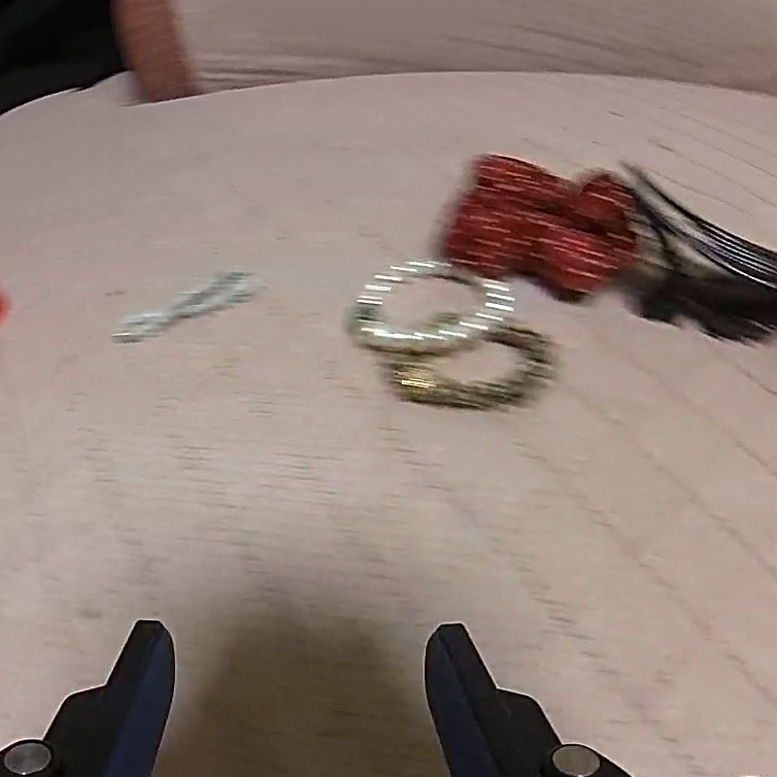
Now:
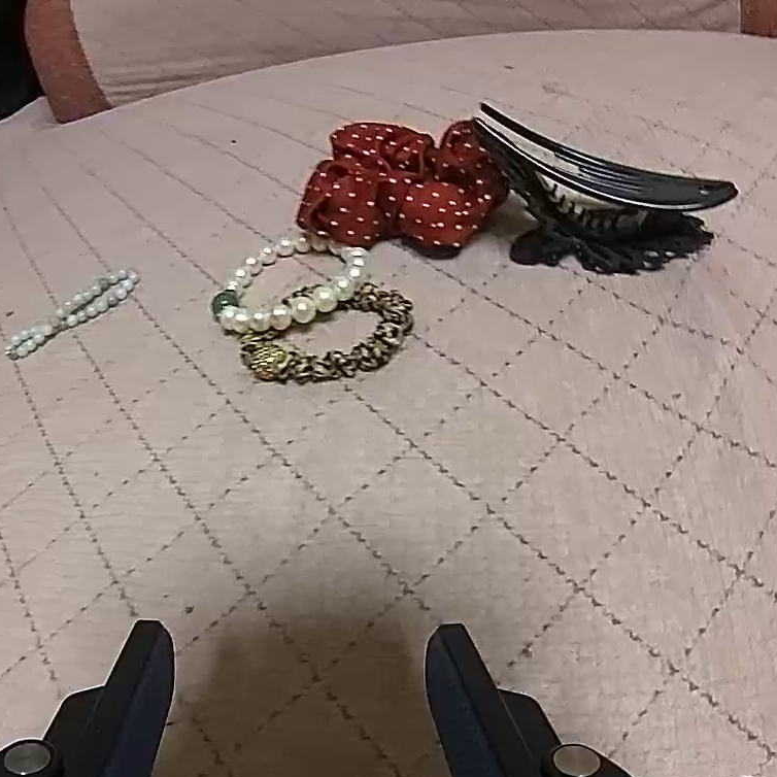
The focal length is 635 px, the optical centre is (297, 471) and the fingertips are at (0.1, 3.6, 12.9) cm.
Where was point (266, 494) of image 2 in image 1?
[420, 514]
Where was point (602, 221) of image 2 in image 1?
[718, 288]
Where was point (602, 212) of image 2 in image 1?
[720, 280]
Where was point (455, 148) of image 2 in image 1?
[589, 197]
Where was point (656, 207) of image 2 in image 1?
[771, 285]
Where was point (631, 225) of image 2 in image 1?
[742, 295]
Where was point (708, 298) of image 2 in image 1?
out of view
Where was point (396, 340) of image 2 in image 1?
[538, 378]
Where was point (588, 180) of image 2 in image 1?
[713, 249]
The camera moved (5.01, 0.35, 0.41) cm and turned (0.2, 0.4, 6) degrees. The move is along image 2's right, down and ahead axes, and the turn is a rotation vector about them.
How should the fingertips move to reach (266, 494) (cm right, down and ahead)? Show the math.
Same point in image 1: (420, 514)
Lens distortion: small
With the camera's turn undone = (420, 514) rotated by (-0.2, -0.4, -6) degrees = (419, 503)
Disparity in x = 419 − 266 = 153 px
Pixels from centre = 419 − 297 = 122 px
Depth = (focal length × move right − pixels from centre × move ahead) ÷ disparity = (635 × 5.01 − 122 × 0.41) ÷ 153 = (3181.35 − 50.02) ÷ 153 = 3131.33 ÷ 153 = 20.5 cm
Right of the camera = (x − centre x) × depth ÷ focal length = (266 − 297) × 20.5 ÷ 635 = -1.0 cm
Down from the camera = (y − centre y) × depth ÷ focal length = (494 − 471) × 20.5 ÷ 635 = 0.7 cm
From the fingertips = (right, down, depth) − fingertips = (-1.0, 0.7, 20.5) − (0.1, 3.6, 12.9) = (-1.1, -2.9, 7.6) cm
Would the fingertips close on that exact spot? no
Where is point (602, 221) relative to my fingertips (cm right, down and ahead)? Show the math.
Same point in image 1: (718, 288)
Lens distortion: too large to triangulate
Depth ≈ 21.3 cm
Right of the camera ≈ 11.9 cm
Down from the camera ≈ -9.8 cm
From the fingertips = (right, down, depth) − fingertips = (11.9, -9.8, 21.3) − (0.1, 3.6, 12.9) = (11.8, -13.4, 8.4) cm
Would the fingertips close on that exact spot? no
